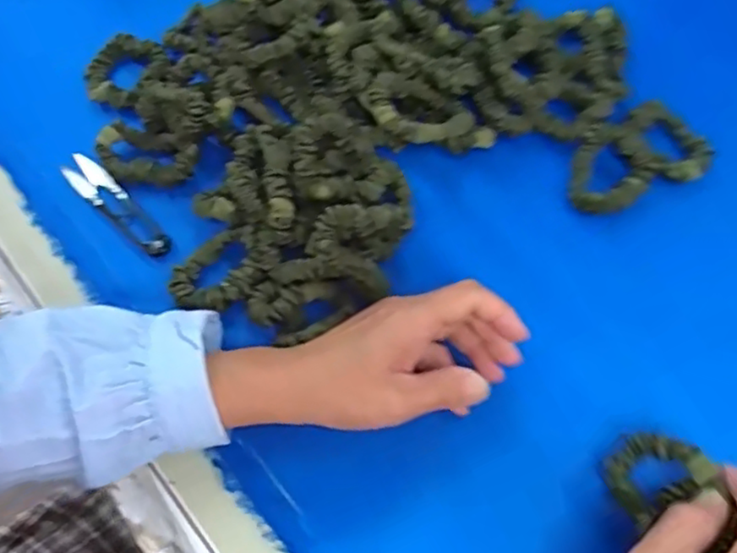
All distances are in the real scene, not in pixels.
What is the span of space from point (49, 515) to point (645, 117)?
0.532 metres

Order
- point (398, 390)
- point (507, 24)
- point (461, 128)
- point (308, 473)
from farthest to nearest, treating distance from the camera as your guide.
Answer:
point (507, 24) → point (461, 128) → point (308, 473) → point (398, 390)

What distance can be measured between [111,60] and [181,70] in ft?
0.199

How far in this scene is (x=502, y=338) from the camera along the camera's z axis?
0.406 metres

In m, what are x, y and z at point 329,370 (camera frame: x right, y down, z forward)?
(-0.022, 0.053, 0.363)

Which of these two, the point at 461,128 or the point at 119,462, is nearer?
the point at 119,462

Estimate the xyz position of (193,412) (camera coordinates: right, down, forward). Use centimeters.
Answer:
(-9.8, 7.6, 36.6)

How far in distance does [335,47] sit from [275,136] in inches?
2.95

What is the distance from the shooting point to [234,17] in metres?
0.467

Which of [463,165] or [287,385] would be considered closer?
[287,385]

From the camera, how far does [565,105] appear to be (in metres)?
0.482

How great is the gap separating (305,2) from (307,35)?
2.4 cm

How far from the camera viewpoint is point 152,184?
45.9 centimetres

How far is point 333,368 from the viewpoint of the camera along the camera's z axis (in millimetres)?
363

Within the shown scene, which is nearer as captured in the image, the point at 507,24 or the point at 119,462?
the point at 119,462

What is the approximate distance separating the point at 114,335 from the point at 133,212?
113 millimetres

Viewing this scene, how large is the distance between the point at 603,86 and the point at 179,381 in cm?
35.7

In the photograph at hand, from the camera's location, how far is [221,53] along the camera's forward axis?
47.5 cm

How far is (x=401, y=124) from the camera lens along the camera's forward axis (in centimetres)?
43.4

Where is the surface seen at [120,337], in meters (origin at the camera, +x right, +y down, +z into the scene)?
(-0.144, 0.036, 0.378)

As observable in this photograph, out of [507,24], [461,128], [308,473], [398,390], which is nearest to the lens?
[398,390]

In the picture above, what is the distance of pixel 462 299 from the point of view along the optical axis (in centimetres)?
37.7

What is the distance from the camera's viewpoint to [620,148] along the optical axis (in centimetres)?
45.5
